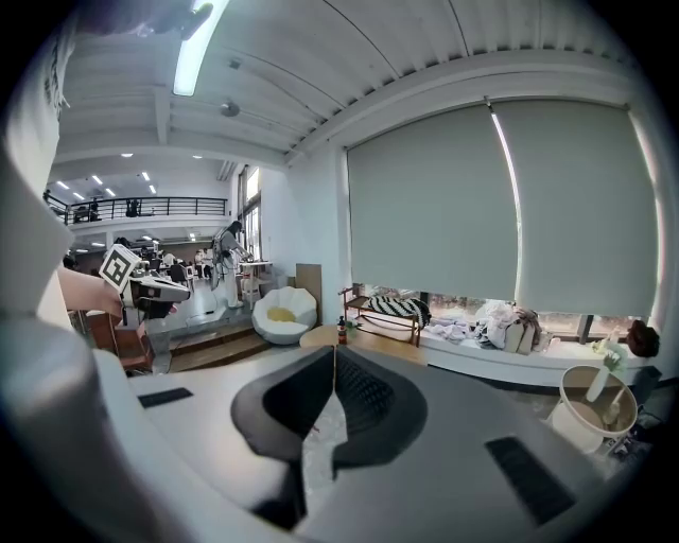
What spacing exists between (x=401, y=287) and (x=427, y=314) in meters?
0.47

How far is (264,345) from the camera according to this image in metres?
1.83

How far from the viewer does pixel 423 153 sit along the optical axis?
4.166 ft

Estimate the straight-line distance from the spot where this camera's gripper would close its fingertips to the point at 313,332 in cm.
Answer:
143.3

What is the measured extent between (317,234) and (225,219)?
612.8 cm

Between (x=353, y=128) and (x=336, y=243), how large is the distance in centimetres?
143.0

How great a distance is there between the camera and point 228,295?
257.5 centimetres

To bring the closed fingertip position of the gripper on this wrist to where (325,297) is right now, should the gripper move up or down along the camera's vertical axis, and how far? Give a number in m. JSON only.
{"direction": "down", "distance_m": 0.319}

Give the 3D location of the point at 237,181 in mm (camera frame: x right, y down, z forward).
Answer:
(-4008, -3573, 5428)

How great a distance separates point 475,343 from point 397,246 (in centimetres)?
117.5

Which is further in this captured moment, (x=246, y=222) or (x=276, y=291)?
(x=246, y=222)

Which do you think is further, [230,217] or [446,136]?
[230,217]

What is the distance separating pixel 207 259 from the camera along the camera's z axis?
17.366ft

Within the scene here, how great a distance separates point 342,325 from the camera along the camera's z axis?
4.605 ft

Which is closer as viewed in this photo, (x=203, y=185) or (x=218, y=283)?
(x=218, y=283)

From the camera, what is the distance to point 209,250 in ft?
18.07

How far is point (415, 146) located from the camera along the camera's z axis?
4.293 ft

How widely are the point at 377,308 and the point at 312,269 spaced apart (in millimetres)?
1276

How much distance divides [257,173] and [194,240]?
3.83m

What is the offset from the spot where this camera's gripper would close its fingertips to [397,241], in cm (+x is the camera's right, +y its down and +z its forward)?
(64.0, -35.8, 150.8)

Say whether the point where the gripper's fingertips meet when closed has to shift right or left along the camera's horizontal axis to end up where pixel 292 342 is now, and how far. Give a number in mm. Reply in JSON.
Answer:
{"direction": "left", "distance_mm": 539}

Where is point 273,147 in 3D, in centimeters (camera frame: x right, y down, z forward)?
(-103.3, -199.8, 216.1)

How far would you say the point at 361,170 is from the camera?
70.73 inches

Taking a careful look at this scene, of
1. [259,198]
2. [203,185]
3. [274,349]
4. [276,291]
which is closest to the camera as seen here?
[274,349]

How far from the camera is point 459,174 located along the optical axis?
43.14 inches

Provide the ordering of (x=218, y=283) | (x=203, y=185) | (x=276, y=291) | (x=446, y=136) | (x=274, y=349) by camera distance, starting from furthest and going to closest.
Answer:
(x=203, y=185) > (x=218, y=283) > (x=276, y=291) > (x=274, y=349) > (x=446, y=136)

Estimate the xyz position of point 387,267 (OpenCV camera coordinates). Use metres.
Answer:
(0.561, -0.029, 1.727)
